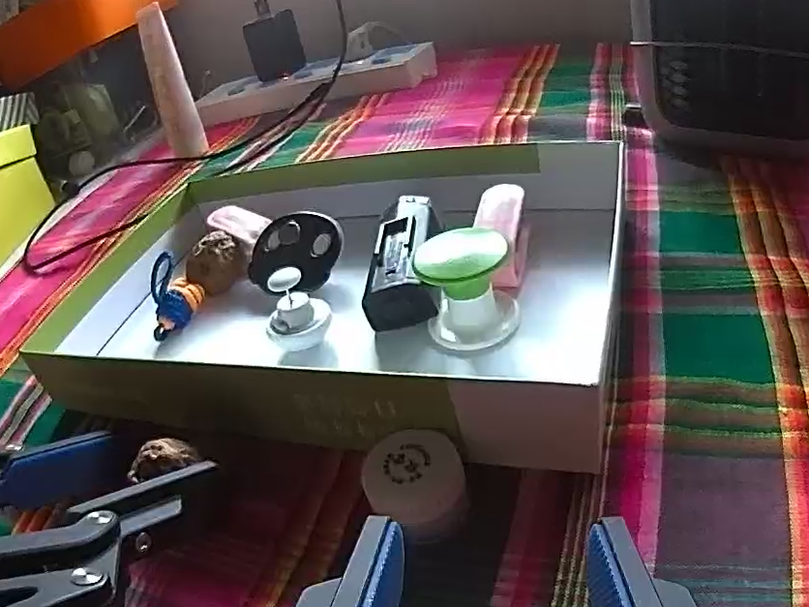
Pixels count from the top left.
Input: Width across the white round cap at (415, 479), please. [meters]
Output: The real width of the white round cap at (415, 479) is roughly 0.026 m.
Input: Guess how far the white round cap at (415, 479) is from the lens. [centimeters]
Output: The z-distance from the camera to the white round cap at (415, 479) is 15.1 cm.
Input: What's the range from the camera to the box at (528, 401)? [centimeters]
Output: The depth of the box at (528, 401) is 14.8 cm.
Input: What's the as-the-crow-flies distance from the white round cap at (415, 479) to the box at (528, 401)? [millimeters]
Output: The Euclidean distance from the white round cap at (415, 479) to the box at (528, 401) measures 35 mm.
